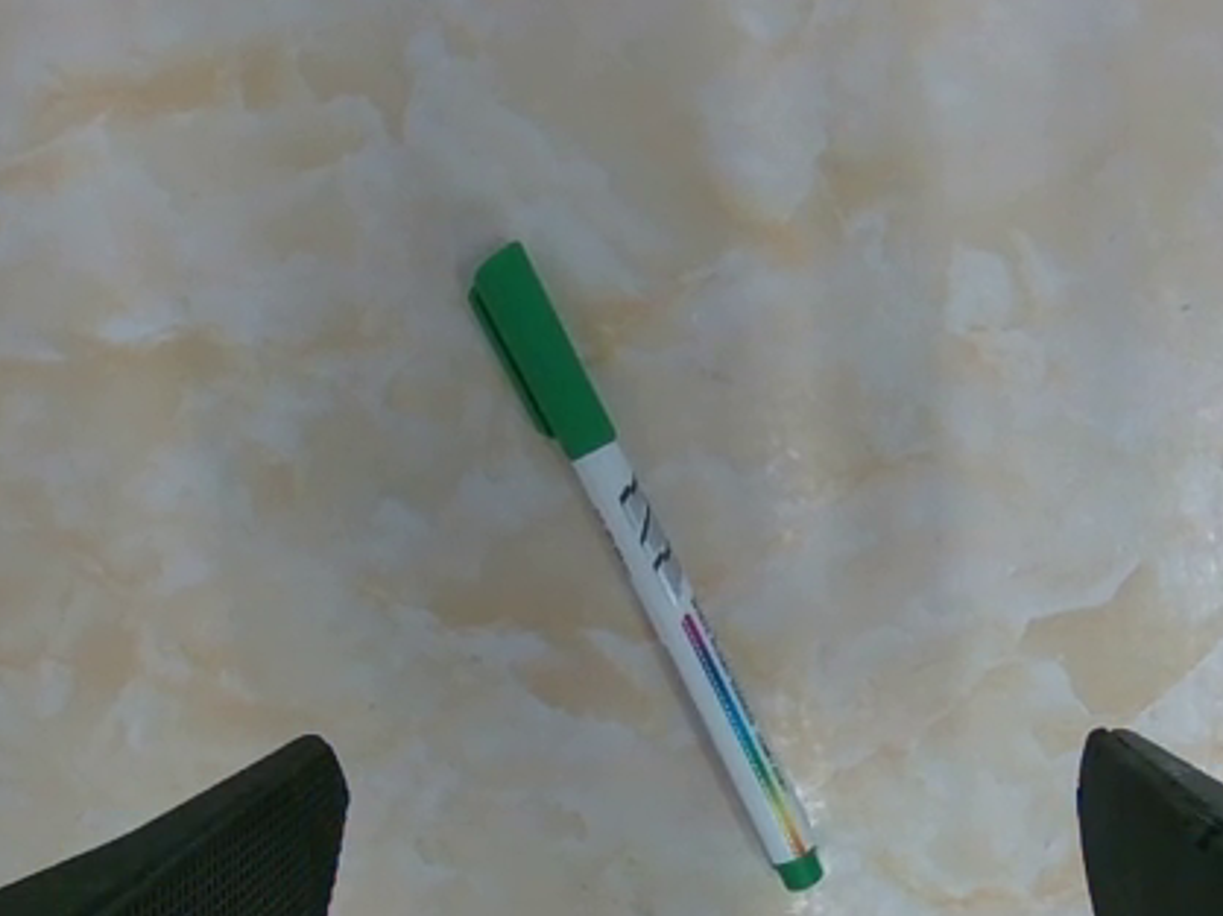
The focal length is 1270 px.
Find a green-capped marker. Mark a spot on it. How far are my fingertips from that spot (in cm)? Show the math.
Where the fingertips would meet: pixel (711, 764), depth ~ 14.9 cm
Green-capped marker: pixel (645, 566), depth ~ 25.4 cm
Forward = object depth - fingertip depth = 25.4 - 14.9 = 10.5 cm
Right of the fingertips ~ -1.3 cm
Down from the fingertips ~ -2.6 cm
Total distance = sqrt(forward**2 + right**2 + down**2) = sqrt(10.5**2 + (-1.3)**2 + (-2.6)**2) = 10.9 cm
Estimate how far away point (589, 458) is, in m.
0.25
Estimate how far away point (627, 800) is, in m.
0.27
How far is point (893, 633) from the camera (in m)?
0.26
